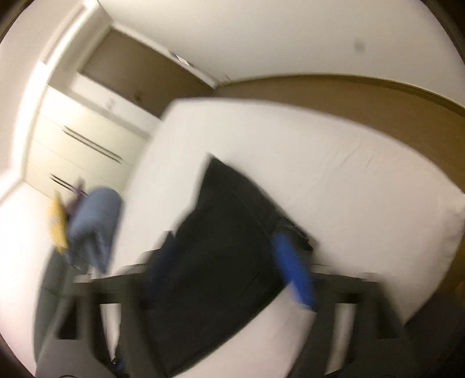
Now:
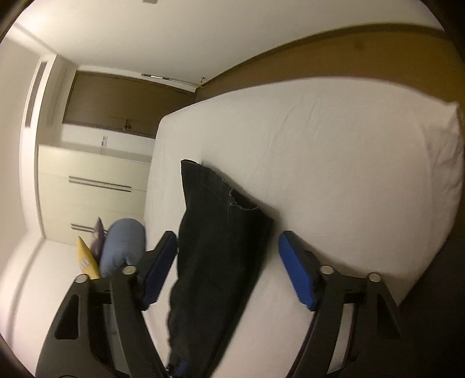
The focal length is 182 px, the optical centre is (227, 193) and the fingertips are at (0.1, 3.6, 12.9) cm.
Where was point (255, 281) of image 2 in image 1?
[274, 297]
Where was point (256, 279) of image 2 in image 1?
[275, 295]
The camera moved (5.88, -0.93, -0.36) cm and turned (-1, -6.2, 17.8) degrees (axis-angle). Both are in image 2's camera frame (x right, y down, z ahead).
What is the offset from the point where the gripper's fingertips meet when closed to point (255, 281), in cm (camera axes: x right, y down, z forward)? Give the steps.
Same point in image 1: (274, 297)
Lens distortion: too large to triangulate
Estimated depth ~ 13.4 cm
Right of the camera ~ 2.3 cm
Down from the camera ~ 7.2 cm
Offset = (right, down, depth) - fingertips = (2.3, 7.2, 13.4) - (0.1, 3.6, 12.9) = (2.2, 3.6, 0.5) cm
Between the fingers? no
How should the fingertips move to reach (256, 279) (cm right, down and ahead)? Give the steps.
Same point in image 1: (275, 295)
Lens distortion: too large to triangulate
Estimated depth ~ 13.4 cm
Right of the camera ~ 2.4 cm
Down from the camera ~ 7.0 cm
Offset = (right, down, depth) - fingertips = (2.4, 7.0, 13.4) - (0.1, 3.6, 12.9) = (2.3, 3.4, 0.5) cm
Between the fingers? no
